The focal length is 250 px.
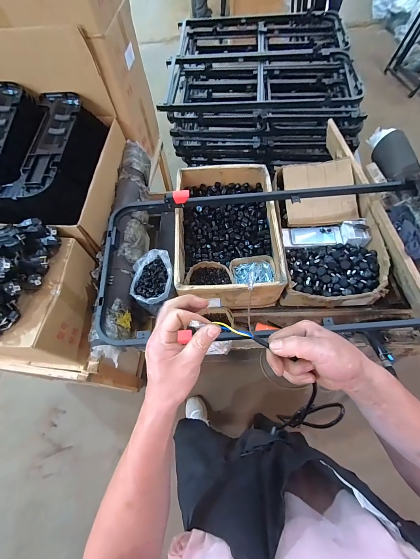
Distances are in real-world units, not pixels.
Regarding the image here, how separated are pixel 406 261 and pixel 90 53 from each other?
118.5 cm

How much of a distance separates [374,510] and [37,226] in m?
0.908

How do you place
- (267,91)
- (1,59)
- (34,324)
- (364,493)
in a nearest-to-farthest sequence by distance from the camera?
(364,493)
(34,324)
(1,59)
(267,91)

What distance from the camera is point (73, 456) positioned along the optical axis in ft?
4.264

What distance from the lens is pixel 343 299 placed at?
757 millimetres

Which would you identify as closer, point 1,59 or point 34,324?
point 34,324

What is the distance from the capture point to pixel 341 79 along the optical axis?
165.9 cm

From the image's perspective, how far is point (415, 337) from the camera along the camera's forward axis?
861 millimetres

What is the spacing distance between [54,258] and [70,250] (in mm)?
52

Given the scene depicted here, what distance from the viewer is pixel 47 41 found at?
856mm

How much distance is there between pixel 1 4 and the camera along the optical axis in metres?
0.774

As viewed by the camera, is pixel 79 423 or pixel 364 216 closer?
pixel 364 216

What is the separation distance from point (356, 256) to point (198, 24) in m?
2.013

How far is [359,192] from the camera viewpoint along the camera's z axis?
92.5cm

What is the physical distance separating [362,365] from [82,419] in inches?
60.20

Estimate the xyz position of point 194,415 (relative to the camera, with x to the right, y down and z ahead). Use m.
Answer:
(-0.078, 0.693, 1.245)

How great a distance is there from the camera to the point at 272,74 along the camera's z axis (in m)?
1.659

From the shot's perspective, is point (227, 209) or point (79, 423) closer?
point (227, 209)

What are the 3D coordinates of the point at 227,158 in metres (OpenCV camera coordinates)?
(0.106, -0.726, 1.587)

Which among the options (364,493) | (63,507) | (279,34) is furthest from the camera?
(279,34)

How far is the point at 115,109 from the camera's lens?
0.993m

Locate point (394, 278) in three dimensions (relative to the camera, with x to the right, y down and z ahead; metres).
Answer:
(0.642, 0.000, 0.872)

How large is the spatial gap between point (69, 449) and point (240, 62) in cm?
238.9
